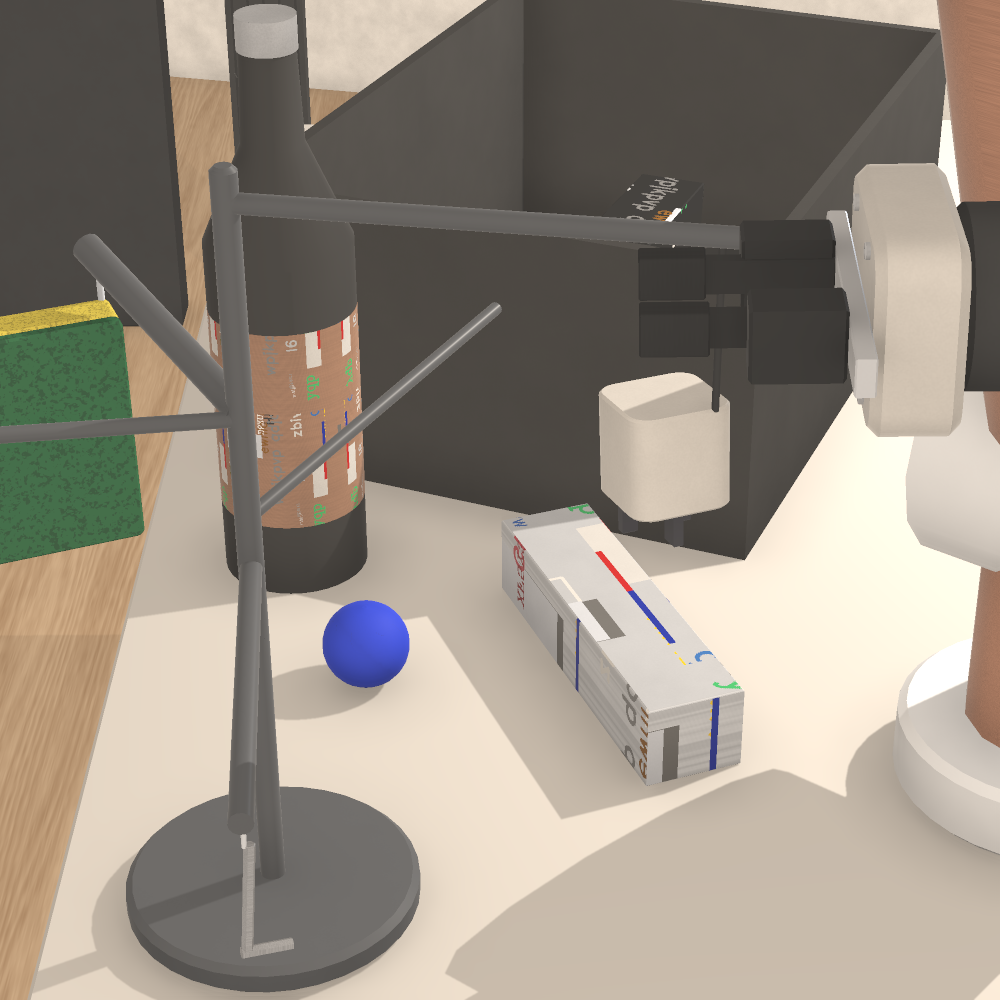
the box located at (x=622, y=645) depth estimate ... 1.08 m
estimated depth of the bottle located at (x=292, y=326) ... 1.12 m
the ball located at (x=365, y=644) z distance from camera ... 1.10 m
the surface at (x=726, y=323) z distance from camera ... 0.63 m
